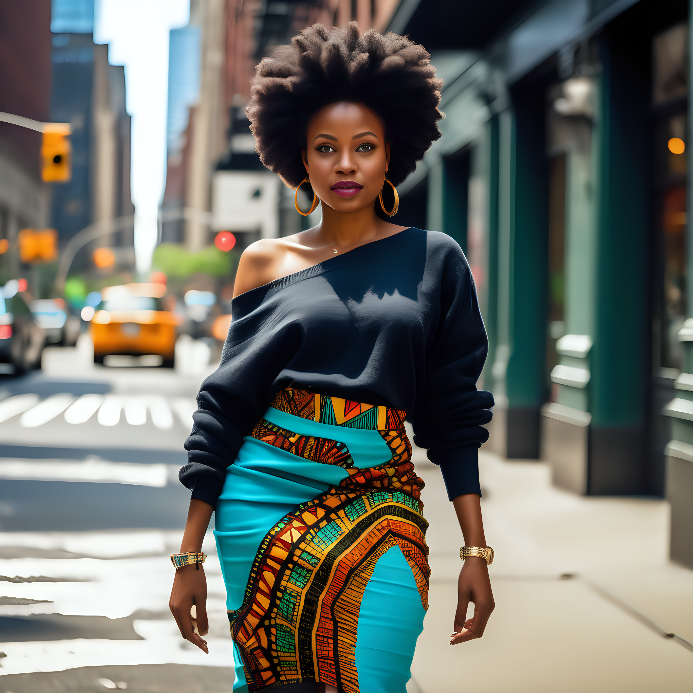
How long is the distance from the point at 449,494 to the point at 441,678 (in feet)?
6.46

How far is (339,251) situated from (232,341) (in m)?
0.34

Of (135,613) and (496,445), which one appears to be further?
(496,445)

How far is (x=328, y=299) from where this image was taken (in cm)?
216

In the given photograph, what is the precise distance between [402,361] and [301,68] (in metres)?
0.77

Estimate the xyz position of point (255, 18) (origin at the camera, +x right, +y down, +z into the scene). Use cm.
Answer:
(-300, -1085, 3138)

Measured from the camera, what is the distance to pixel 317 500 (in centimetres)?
209

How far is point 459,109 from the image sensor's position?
13.3 meters

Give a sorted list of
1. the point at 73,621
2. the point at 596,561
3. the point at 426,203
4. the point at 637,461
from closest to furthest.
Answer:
the point at 73,621 < the point at 596,561 < the point at 637,461 < the point at 426,203

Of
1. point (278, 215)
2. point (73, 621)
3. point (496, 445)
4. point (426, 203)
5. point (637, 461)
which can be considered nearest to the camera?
point (73, 621)

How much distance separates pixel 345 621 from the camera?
6.64 feet

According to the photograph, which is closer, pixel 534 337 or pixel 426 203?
pixel 534 337

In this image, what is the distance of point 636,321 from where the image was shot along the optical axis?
26.5 feet

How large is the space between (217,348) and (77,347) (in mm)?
13392

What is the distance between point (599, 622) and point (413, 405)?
2911 millimetres

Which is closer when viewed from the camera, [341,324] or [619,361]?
[341,324]

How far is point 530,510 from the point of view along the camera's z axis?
7.44 meters

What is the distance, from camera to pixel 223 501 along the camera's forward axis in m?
2.17

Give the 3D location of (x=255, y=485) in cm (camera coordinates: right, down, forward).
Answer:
(-20, 31, 212)

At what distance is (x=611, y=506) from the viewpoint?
24.5ft

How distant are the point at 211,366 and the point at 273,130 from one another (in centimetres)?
2118

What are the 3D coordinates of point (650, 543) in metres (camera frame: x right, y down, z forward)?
(2.02, 1.30, 6.29)

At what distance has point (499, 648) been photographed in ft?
14.0
